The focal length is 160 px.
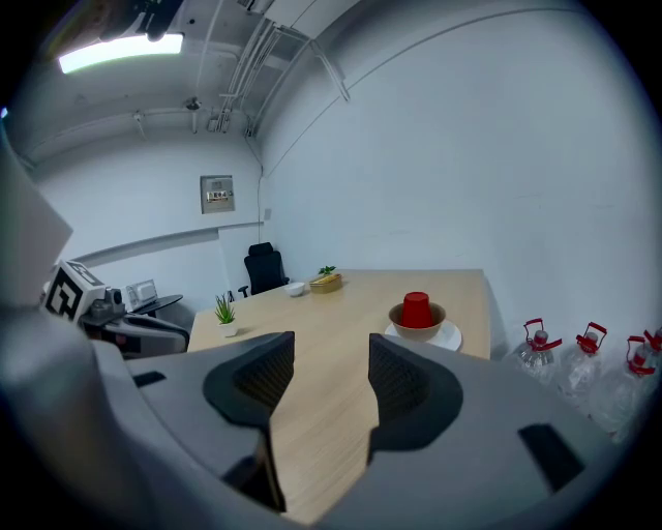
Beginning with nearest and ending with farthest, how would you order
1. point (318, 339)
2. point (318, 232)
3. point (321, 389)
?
point (321, 389), point (318, 339), point (318, 232)

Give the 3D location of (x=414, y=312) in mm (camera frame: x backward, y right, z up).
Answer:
(-269, 161, -102)

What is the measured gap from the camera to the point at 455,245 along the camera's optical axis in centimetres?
64.2

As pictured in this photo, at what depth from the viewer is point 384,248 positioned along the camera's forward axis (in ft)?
3.143

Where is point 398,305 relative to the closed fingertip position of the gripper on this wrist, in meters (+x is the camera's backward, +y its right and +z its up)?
(-0.231, 0.166, -0.056)

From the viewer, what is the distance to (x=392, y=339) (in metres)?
0.086

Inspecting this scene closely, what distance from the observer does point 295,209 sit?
1.666 meters

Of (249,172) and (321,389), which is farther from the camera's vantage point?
(249,172)

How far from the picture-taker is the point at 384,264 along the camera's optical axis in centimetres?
97.7

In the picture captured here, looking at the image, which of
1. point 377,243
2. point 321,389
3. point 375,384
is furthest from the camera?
point 377,243

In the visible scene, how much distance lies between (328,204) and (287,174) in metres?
0.846

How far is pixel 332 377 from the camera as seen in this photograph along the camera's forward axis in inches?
9.10

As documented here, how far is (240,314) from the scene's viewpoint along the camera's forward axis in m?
0.589

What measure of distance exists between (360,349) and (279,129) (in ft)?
7.954

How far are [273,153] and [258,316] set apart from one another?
2.196 meters

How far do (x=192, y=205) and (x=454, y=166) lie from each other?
2677mm

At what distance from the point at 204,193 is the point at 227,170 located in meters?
0.497

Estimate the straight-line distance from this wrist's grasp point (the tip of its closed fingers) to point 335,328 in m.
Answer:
0.318

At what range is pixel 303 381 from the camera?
0.750 ft

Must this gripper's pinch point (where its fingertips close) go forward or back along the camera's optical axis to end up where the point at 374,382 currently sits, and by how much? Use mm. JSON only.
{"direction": "back", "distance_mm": 21}

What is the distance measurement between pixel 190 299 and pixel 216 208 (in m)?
1.292

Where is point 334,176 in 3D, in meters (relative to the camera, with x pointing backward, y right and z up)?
(-1.149, 0.034, 0.653)

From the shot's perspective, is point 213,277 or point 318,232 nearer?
point 318,232

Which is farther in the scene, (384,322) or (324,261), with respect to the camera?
(324,261)

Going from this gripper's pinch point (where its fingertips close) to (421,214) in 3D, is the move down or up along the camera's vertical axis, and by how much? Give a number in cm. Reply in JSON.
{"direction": "up", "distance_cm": 28.8}

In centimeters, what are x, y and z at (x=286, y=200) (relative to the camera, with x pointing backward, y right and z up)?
(-179.4, -53.9, 71.5)

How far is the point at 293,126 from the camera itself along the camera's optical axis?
1.425 m
